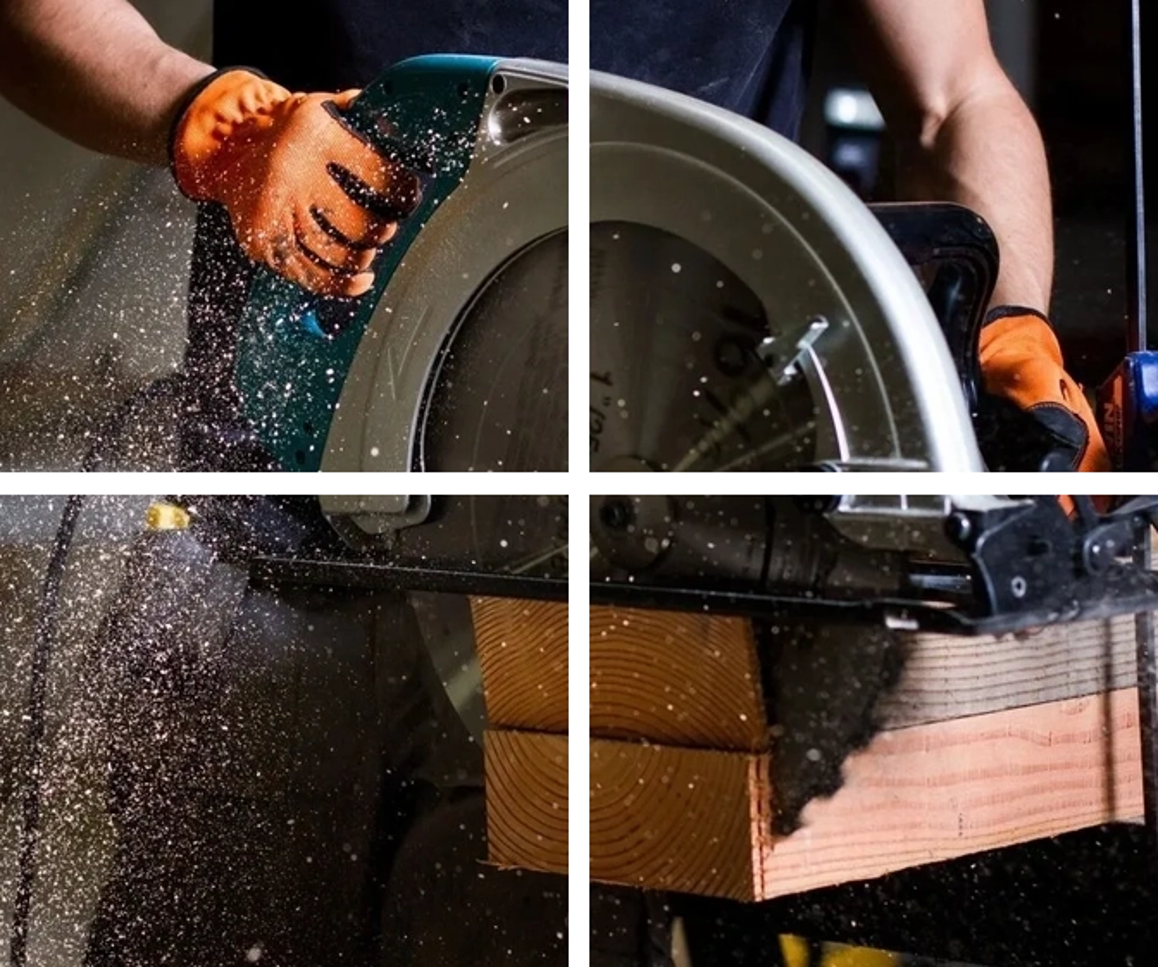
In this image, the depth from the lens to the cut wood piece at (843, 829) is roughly 107 cm.
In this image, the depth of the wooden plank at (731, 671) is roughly 105 cm.
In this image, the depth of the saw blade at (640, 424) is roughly 112 cm.
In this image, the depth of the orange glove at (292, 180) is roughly 126 cm.
